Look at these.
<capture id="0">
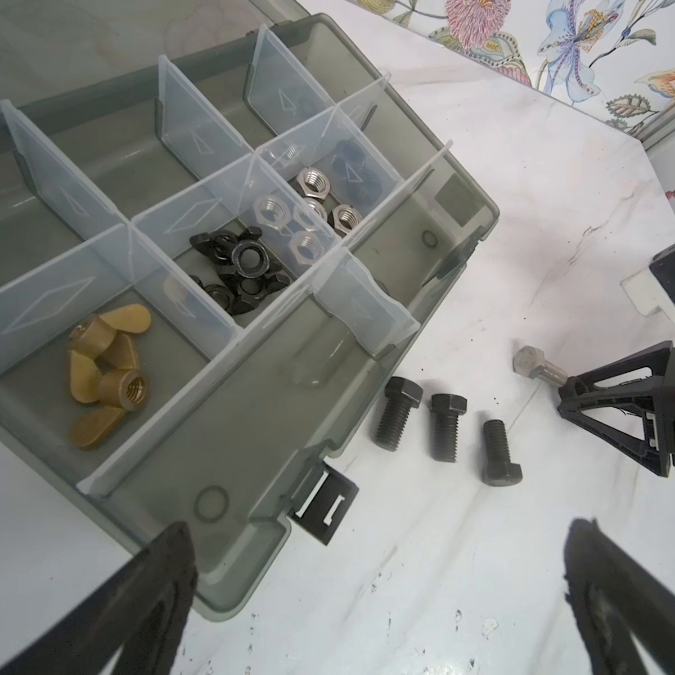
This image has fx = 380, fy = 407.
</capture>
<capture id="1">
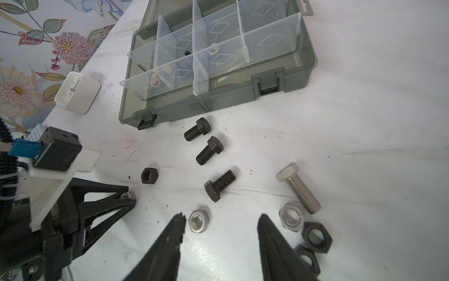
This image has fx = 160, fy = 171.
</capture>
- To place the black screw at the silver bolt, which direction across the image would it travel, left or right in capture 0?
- Right.
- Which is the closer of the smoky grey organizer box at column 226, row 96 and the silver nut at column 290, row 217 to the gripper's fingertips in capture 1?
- The silver nut.
